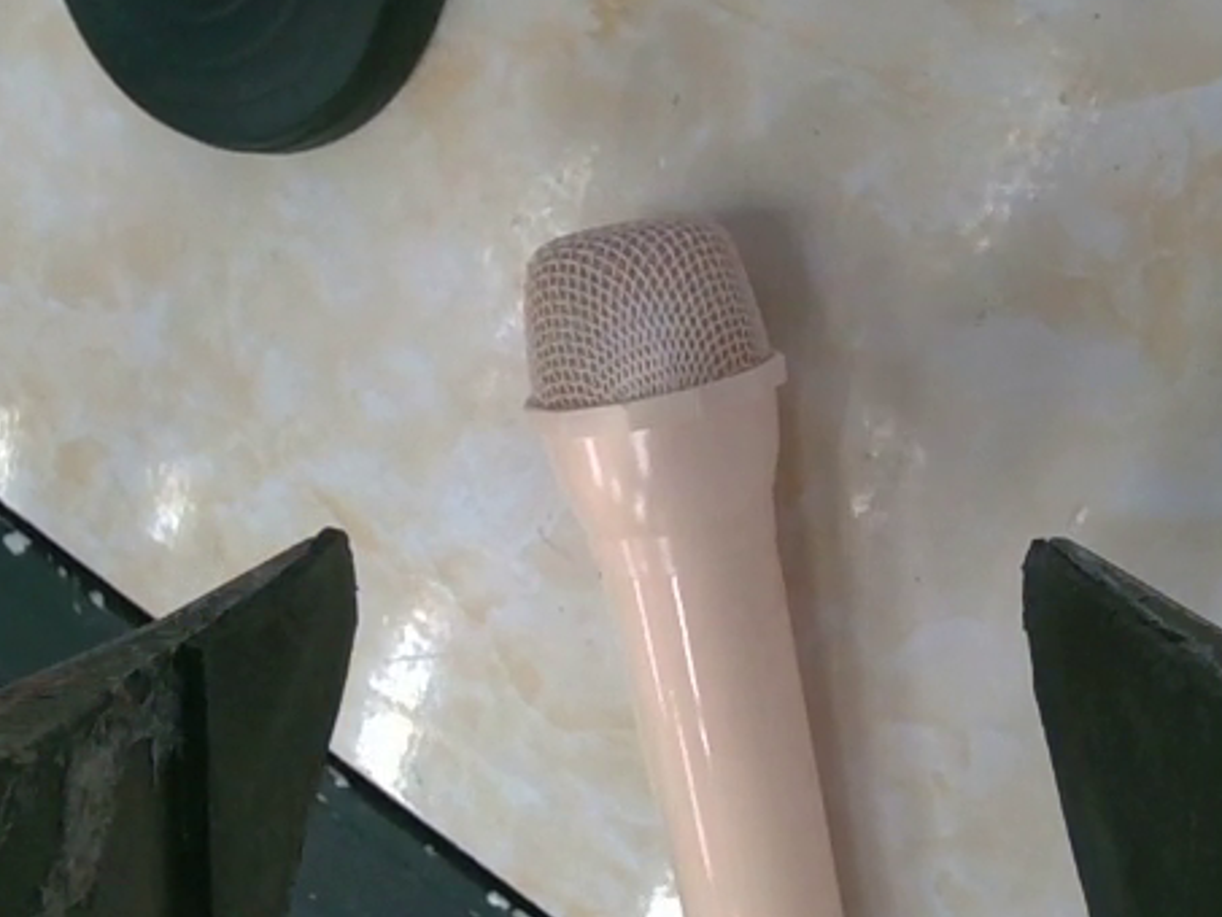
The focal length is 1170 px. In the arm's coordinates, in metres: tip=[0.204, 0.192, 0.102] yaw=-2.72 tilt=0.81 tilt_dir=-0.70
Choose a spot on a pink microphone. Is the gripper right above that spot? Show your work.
Pink microphone: pixel (656, 373)
Spot straight below the gripper: (885, 433)
Offset right in the image ~ -0.028 m
Offset up in the image ~ 0.015 m
Image right, in the arm's axes = (cos(yaw), sin(yaw)) = (cos(-2.72), sin(-2.72)) = (-0.912, -0.409)
Image up, in the arm's axes = (-sin(yaw), cos(yaw)) = (0.409, -0.912)
Move = offset right * image right + offset up * image up = -0.028 * (-0.912, -0.409) + 0.015 * (0.409, -0.912) = (0.032, -0.002) m
Target = tip + move = (0.204, 0.192) + (0.032, -0.002) = (0.236, 0.190) m
Length of the move = sqrt(0.032**2 + (-0.002)**2) = 0.032 m
Lined up (within 0.02 m)? 0.032 >= 0.02, so no
